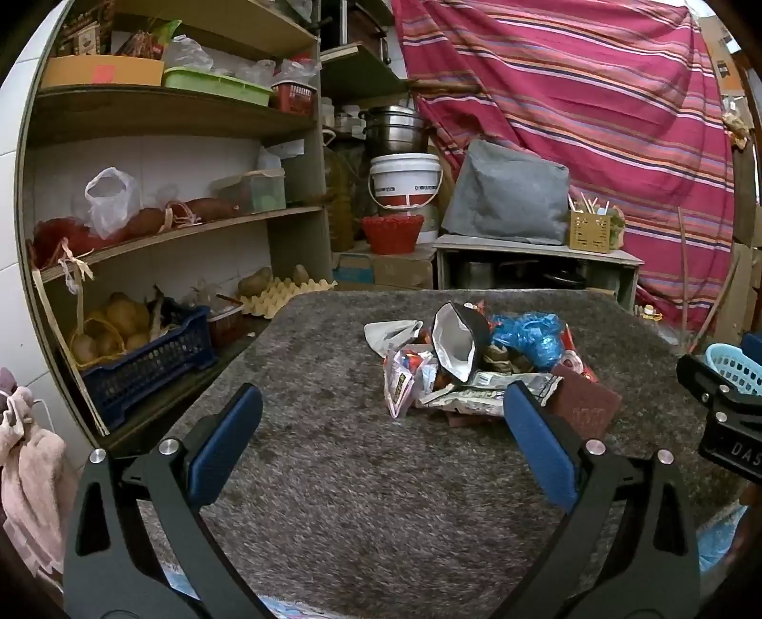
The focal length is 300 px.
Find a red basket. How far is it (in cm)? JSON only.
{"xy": [390, 233], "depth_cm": 95.2}
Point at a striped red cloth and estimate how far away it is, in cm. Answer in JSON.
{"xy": [595, 104], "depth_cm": 80.6}
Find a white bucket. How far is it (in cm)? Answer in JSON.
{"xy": [405, 180], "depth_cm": 107.0}
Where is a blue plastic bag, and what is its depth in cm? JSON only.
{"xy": [528, 334], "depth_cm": 28.5}
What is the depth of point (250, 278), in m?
0.856
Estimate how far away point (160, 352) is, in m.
0.435
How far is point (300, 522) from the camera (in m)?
0.171
